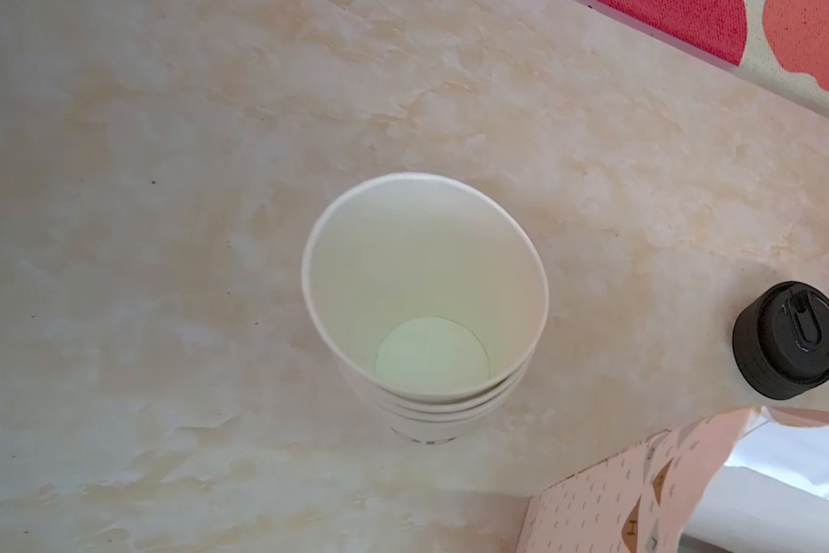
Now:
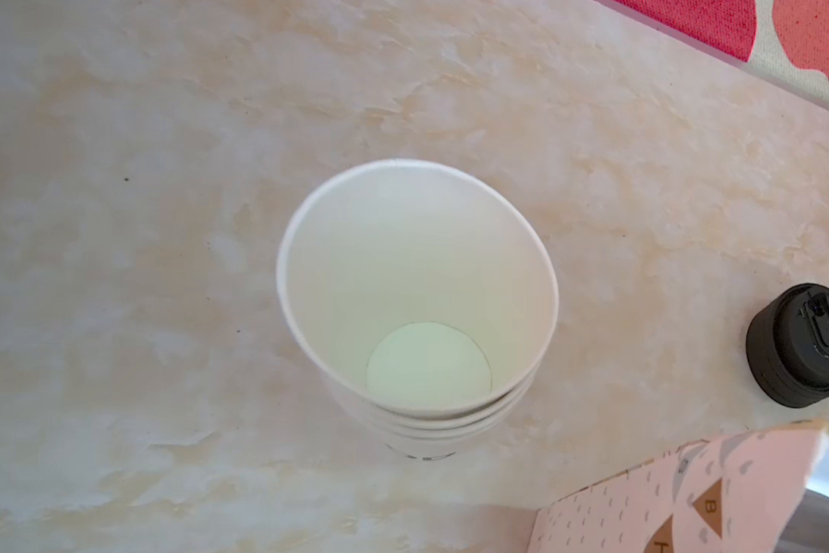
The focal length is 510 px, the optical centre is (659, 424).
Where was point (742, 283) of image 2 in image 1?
[729, 280]
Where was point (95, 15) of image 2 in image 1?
[123, 28]
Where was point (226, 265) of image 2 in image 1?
[244, 262]
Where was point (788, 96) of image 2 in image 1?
[777, 100]
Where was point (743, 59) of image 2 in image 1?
[735, 63]
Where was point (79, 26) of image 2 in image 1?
[108, 38]
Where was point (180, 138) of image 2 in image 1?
[202, 143]
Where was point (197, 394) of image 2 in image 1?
[219, 381]
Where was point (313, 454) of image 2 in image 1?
[325, 437]
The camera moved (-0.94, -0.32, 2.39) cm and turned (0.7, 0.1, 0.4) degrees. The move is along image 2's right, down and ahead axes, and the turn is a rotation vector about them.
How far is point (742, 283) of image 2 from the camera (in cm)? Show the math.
Match in image 1: (729, 280)
Lens distortion: small, but non-square pixels can throw off triangulation
Depth by eye ≈ 44.4 cm
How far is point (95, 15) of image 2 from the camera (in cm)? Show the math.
Match in image 1: (123, 28)
Lens distortion: small, but non-square pixels can throw off triangulation
Depth by eye ≈ 29.0 cm
